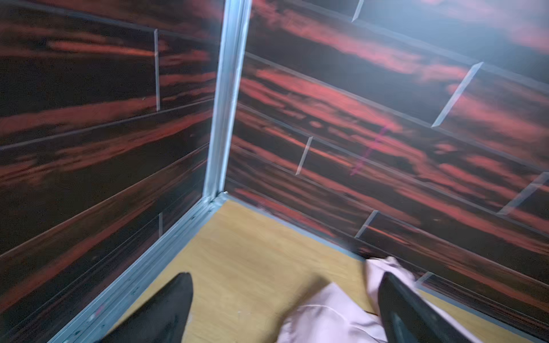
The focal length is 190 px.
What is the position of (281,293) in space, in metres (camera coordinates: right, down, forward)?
(-0.004, 0.242, 0.422)

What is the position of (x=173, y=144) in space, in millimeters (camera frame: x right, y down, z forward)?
(-226, -59, 396)

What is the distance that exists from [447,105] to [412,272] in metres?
0.45

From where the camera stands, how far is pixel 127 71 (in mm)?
257

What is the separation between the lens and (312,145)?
1.598 feet

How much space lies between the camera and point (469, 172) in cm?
41.2

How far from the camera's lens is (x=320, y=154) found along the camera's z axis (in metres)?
0.49

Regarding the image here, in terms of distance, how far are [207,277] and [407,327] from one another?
41.3 centimetres

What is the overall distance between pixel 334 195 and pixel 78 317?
1.826ft

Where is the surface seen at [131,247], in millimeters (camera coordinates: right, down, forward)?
(-311, 138, 394)

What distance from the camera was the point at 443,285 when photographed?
0.56 meters

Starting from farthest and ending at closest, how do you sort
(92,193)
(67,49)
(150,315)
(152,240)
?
(152,240) > (92,193) > (67,49) > (150,315)

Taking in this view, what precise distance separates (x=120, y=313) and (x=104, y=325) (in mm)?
22

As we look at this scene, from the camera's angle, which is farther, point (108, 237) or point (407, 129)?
point (407, 129)

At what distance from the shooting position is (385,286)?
0.09m

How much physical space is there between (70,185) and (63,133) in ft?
0.22

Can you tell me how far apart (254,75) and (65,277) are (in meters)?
0.48

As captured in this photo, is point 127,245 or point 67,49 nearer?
point 67,49

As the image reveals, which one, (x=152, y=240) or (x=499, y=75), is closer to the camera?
(x=499, y=75)

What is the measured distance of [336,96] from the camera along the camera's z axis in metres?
0.42

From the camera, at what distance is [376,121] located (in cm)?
42.2

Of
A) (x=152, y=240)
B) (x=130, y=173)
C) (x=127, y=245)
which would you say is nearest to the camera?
(x=130, y=173)

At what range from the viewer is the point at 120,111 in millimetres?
269
